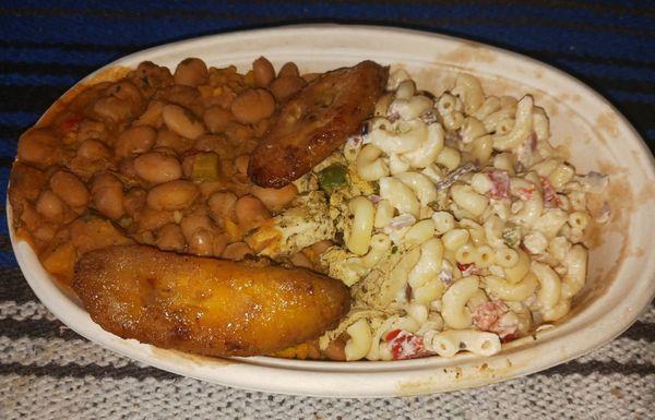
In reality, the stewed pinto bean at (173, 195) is 9 millimeters wide.
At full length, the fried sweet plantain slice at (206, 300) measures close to 80 millimeters.
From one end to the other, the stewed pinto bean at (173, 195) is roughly 17 millimeters.
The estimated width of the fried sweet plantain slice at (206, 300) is 28 millimeters.
